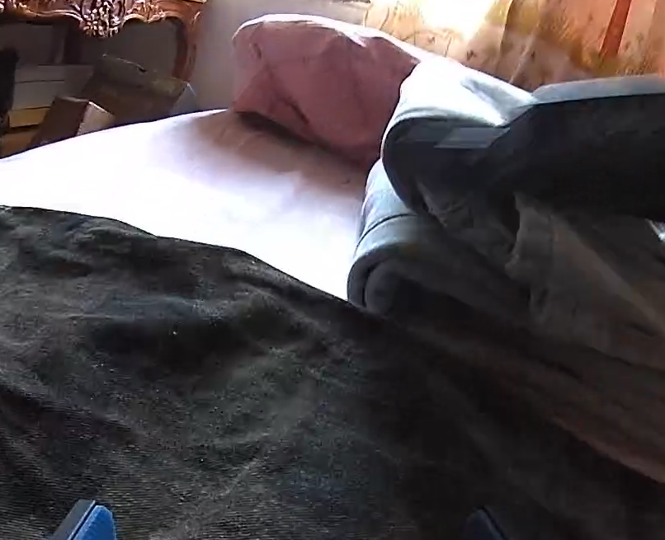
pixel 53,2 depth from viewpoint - 73.2 centimeters
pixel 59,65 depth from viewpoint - 115.3 centimeters
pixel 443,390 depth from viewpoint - 16.2 centimeters
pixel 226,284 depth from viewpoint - 17.6 centimeters
